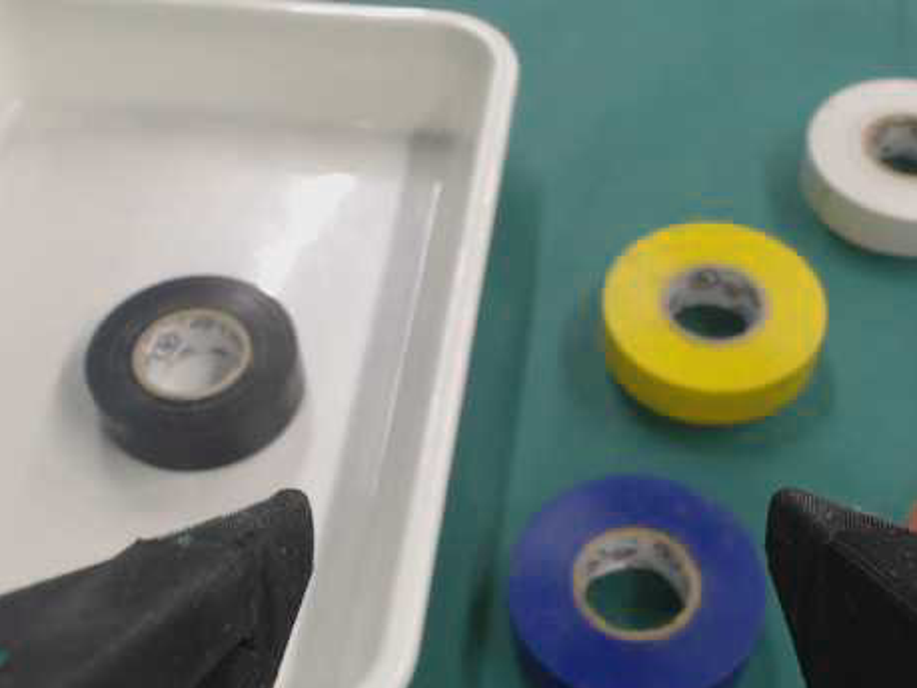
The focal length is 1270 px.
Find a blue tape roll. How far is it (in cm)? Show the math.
Pixel: (628, 679)
Endpoints: (518, 543), (748, 658)
Span in the image = sqrt((748 - 518)**2 + (658 - 543)**2) = 257 px
Physical span ~ 7.4 cm
Depth = focal length * physical span / span in the image = 1270 * 7.4 / 257 = 36.6 cm
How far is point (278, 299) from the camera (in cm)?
45.1
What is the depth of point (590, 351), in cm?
44.0
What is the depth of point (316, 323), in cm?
44.5
